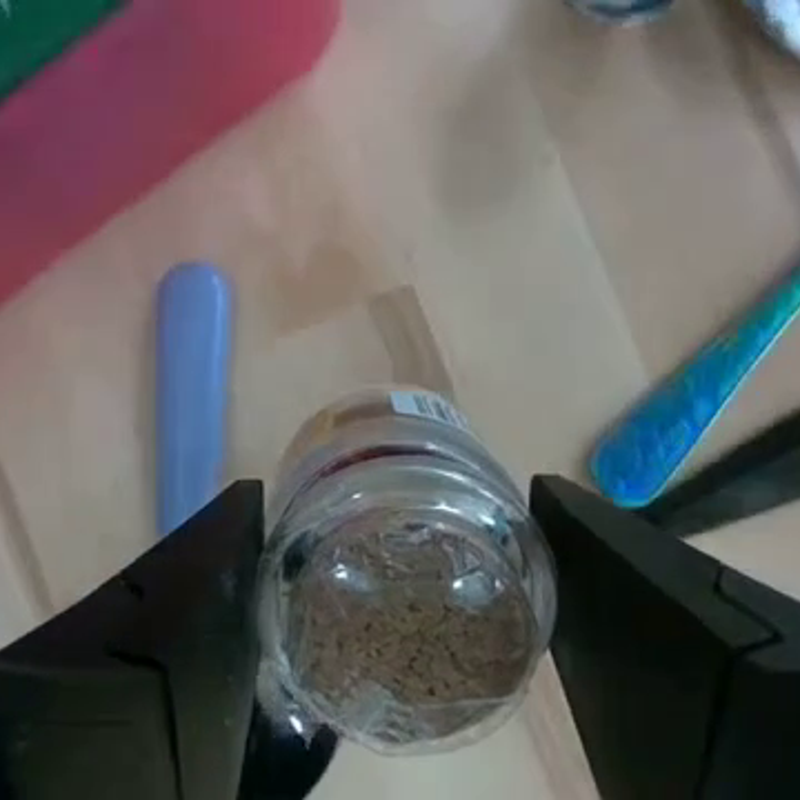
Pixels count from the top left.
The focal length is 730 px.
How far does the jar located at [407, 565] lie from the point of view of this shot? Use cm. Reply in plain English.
Looking through the camera, the jar located at [407, 565] is about 8.3 cm away.
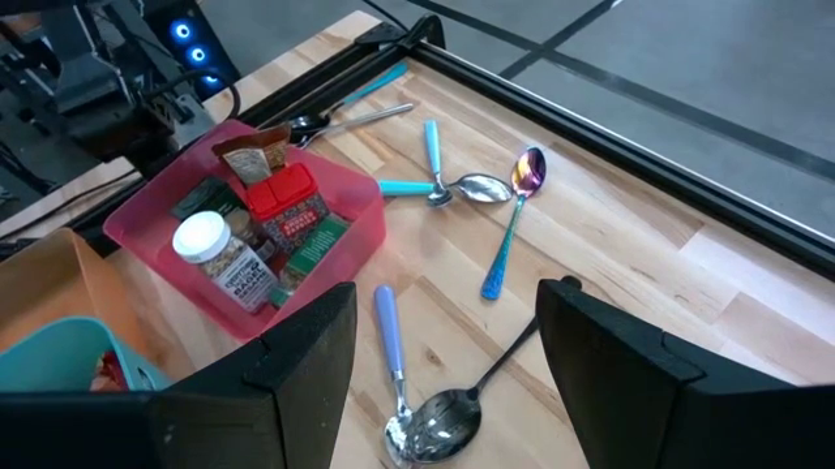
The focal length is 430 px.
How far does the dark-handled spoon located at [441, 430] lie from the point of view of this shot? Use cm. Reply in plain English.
Looking through the camera, the dark-handled spoon located at [441, 430] is about 31.2 cm away.
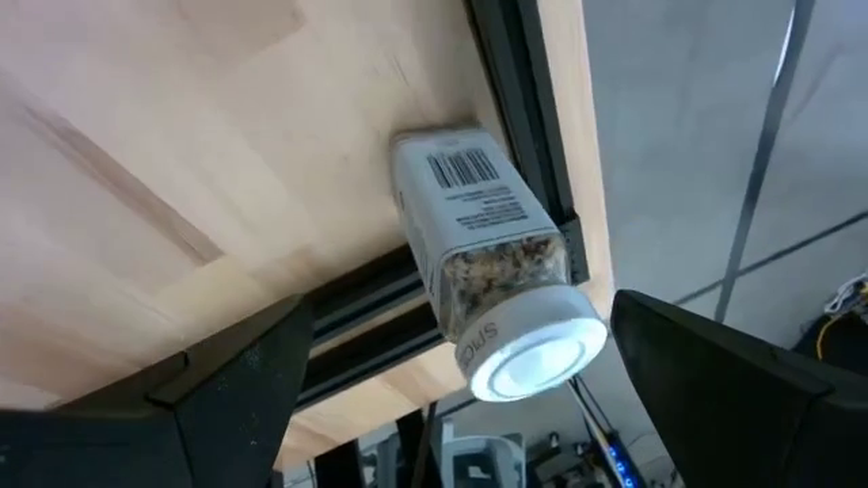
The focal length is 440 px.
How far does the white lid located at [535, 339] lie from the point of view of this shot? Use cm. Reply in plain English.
Looking through the camera, the white lid located at [535, 339] is about 12.9 cm away.
